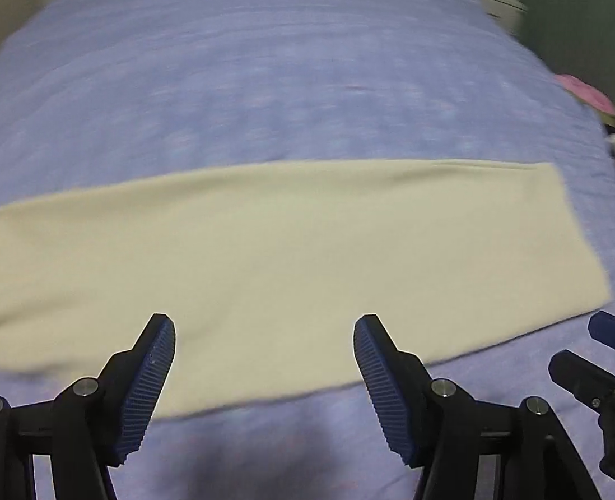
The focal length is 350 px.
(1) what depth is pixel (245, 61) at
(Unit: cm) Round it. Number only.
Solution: 52
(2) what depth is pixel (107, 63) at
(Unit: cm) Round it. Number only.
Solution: 52
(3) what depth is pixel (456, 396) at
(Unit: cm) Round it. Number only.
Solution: 8
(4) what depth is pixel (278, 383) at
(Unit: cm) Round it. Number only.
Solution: 30
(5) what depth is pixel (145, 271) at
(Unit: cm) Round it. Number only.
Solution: 32
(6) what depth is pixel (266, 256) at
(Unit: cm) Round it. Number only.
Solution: 35
